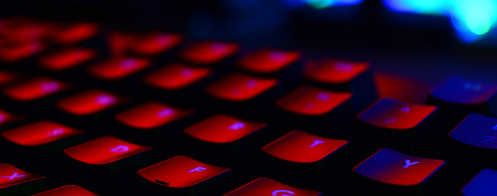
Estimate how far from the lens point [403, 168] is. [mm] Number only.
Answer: 122
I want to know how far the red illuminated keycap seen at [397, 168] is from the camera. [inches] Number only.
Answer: 4.8
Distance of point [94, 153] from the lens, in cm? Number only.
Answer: 14.3
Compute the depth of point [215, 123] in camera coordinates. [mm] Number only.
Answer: 150
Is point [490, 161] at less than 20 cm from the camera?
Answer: Yes.
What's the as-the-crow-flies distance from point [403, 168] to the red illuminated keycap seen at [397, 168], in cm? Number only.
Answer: 0.1
